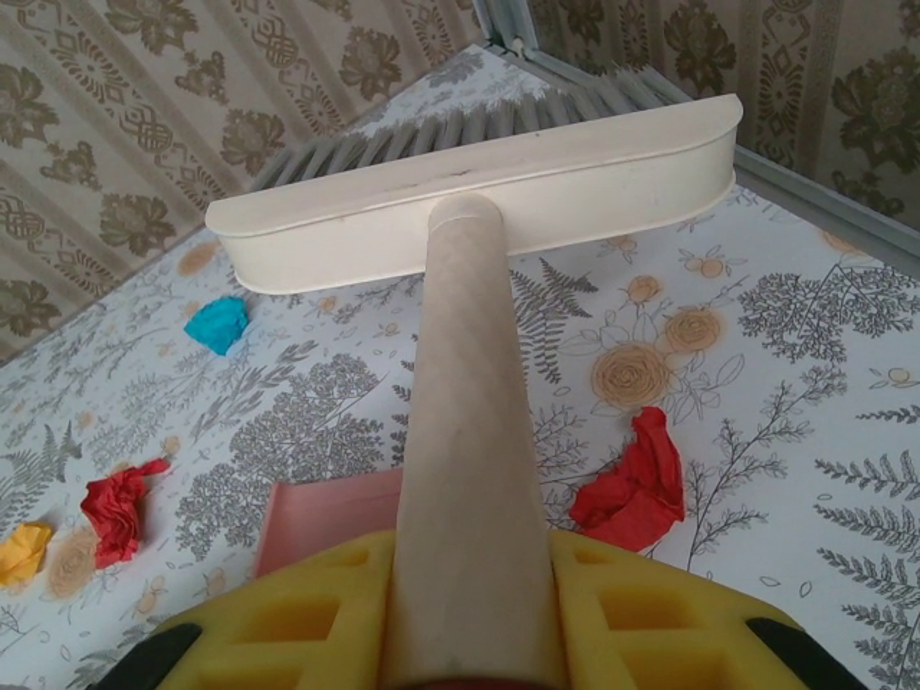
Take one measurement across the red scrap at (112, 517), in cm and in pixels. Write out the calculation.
Physical size ≈ 6.1 cm
Endpoints: (95, 564), (132, 466)
Apparent size = √((132 − 95)² + (564 − 466)²) = 105 px
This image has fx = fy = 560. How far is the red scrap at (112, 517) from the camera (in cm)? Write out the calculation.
Depth = focal length × physical size / apparent size = 560 × 6.1 / 105 = 32.5 cm
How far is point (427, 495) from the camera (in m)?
0.083
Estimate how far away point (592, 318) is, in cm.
32.2
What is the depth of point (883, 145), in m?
0.314
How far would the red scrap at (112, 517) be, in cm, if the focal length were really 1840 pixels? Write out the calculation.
Depth = focal length × physical size / apparent size = 1840 × 6.1 / 105 = 106.9 cm
